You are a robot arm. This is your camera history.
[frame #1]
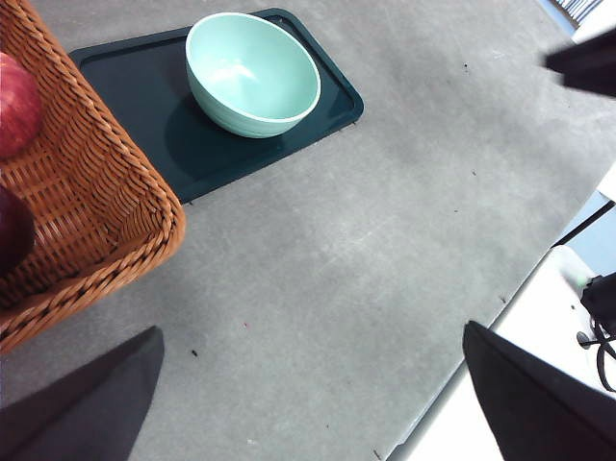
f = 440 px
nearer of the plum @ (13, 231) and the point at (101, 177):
plum @ (13, 231)
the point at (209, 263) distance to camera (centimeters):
35
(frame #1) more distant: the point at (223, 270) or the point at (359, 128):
point at (359, 128)
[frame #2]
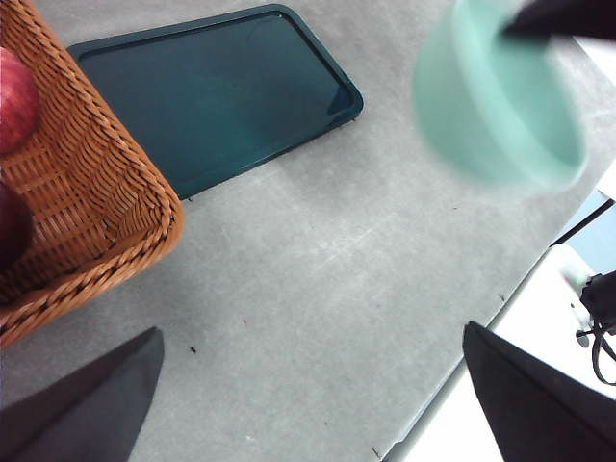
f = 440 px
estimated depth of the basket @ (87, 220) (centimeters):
31
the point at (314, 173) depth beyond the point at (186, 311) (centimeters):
11
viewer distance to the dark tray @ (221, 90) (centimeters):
42
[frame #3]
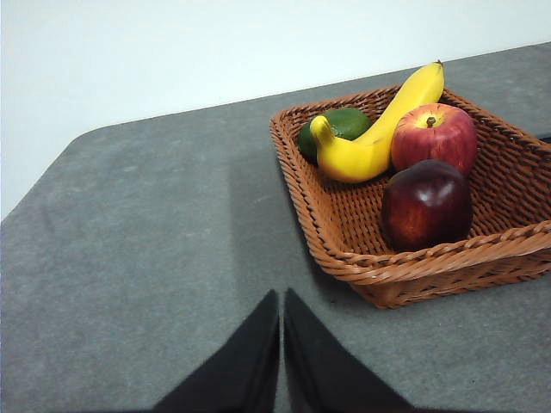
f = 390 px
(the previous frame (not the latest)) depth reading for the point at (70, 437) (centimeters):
8
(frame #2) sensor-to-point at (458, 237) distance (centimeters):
47
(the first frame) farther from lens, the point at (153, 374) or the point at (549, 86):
point at (549, 86)
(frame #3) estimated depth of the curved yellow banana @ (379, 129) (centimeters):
38
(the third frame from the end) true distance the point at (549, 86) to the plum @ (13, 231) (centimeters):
76
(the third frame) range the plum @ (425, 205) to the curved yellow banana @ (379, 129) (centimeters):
15
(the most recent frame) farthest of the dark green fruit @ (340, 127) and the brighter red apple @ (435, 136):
dark green fruit
